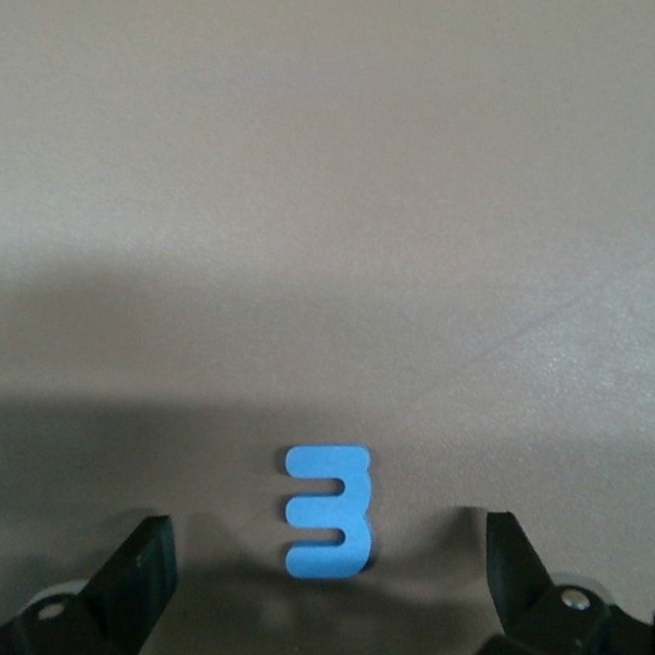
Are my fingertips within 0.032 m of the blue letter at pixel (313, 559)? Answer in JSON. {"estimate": true}
